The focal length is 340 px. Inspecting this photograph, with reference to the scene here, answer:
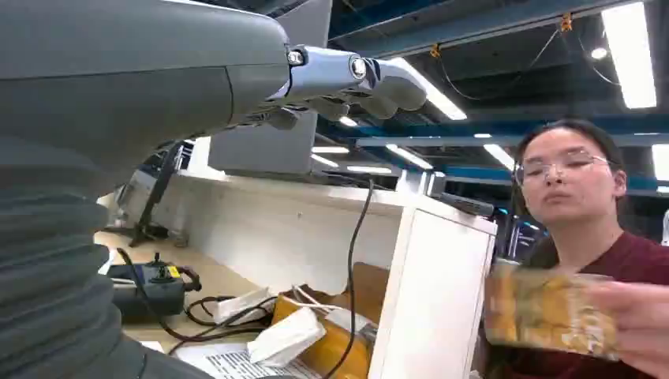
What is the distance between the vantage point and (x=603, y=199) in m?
0.54
